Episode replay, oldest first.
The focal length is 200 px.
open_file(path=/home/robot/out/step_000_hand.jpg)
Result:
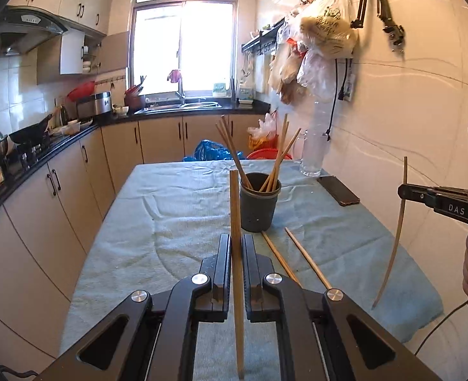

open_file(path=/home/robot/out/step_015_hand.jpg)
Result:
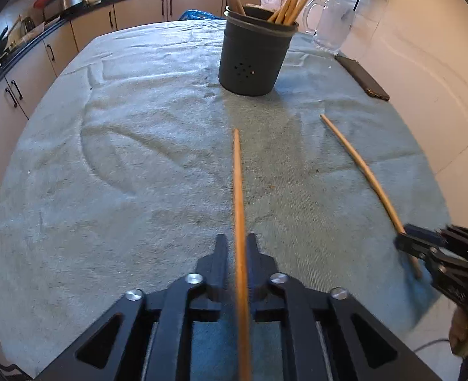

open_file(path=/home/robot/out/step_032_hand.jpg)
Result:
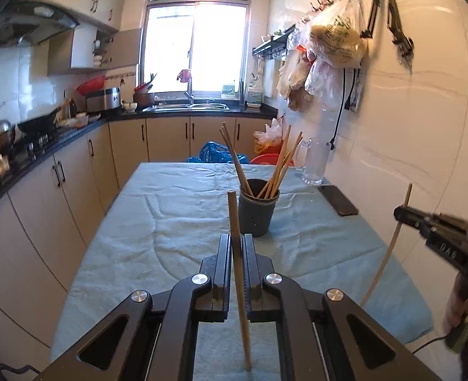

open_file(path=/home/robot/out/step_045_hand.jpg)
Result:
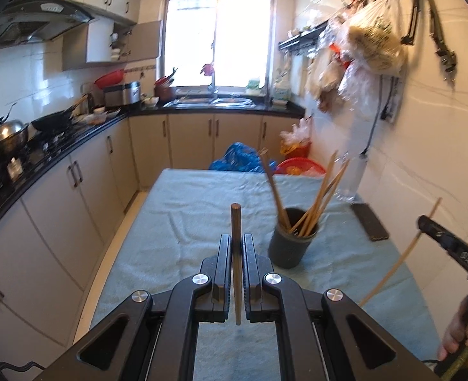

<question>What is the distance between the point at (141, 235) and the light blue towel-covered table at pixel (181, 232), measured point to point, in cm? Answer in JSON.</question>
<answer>{"value_cm": 9.5}</answer>
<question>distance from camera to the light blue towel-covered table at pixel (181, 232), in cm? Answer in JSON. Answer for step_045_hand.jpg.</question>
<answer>{"value_cm": 43.6}</answer>
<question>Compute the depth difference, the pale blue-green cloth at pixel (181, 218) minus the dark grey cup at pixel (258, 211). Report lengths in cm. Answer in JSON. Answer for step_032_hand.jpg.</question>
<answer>{"value_cm": 6.7}</answer>
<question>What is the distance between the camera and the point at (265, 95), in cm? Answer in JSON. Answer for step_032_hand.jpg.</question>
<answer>{"value_cm": 171.9}</answer>
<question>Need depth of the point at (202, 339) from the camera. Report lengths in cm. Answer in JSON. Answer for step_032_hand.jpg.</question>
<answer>{"value_cm": 21.3}</answer>
